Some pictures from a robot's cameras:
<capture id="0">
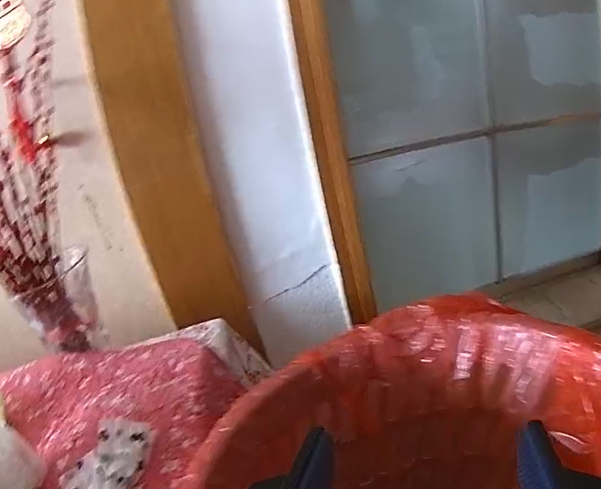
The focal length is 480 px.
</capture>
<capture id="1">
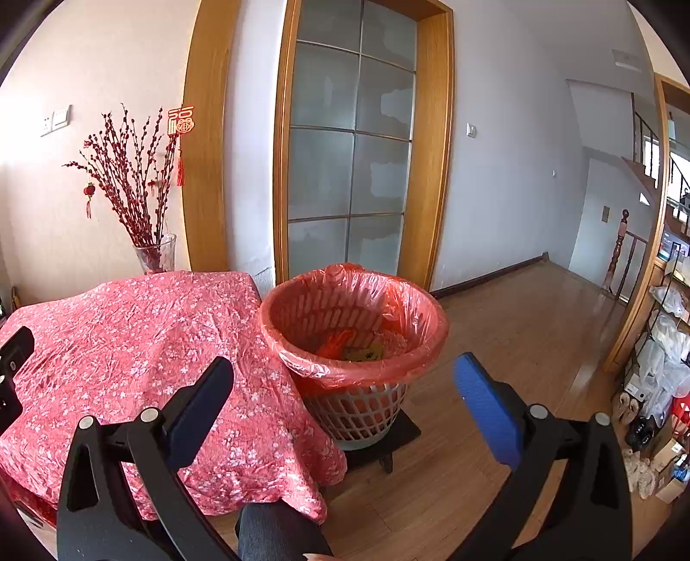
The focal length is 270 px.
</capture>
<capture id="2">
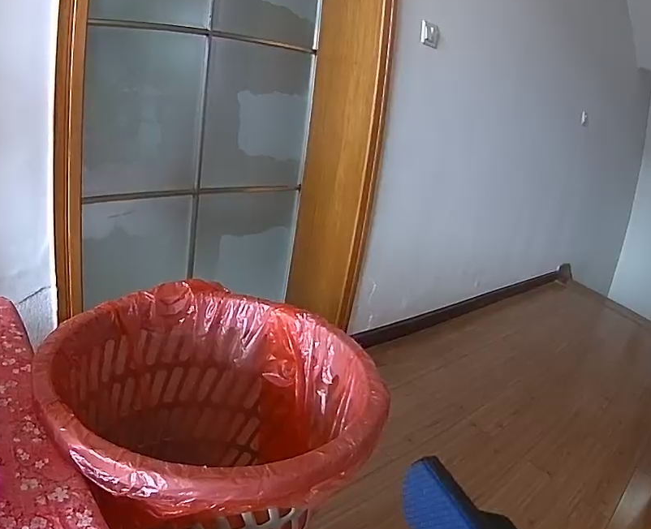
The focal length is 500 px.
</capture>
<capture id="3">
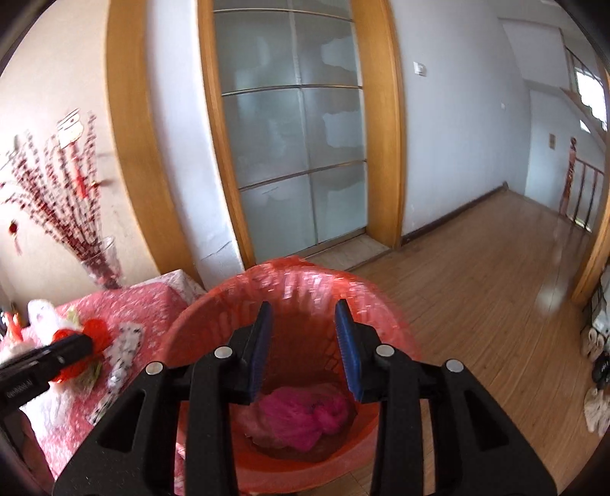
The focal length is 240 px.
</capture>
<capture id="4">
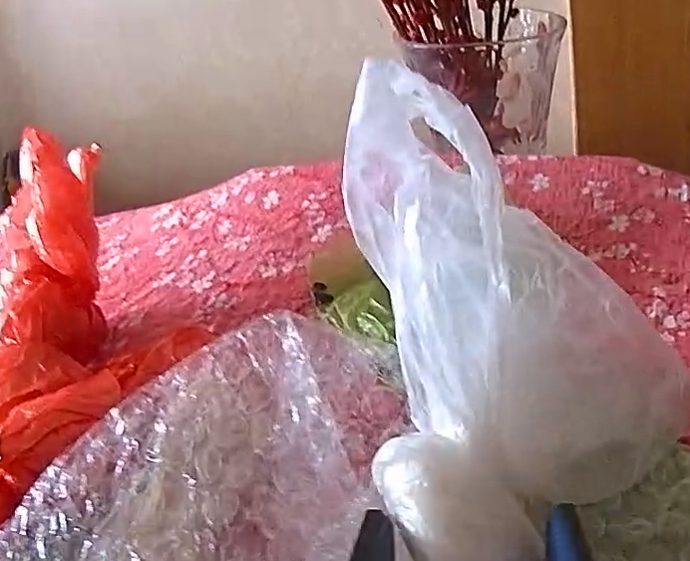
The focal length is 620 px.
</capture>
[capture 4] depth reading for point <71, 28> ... 88.1 cm
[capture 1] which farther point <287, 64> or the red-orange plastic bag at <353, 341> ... point <287, 64>
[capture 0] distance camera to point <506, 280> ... 146.4 cm
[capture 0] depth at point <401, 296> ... 142.0 cm
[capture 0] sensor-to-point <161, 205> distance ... 87.8 cm
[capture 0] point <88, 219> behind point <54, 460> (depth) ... 58.3 cm
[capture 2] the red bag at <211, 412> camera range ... 53.0 cm
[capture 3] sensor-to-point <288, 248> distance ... 150.0 cm
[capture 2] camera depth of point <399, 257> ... 194.3 cm
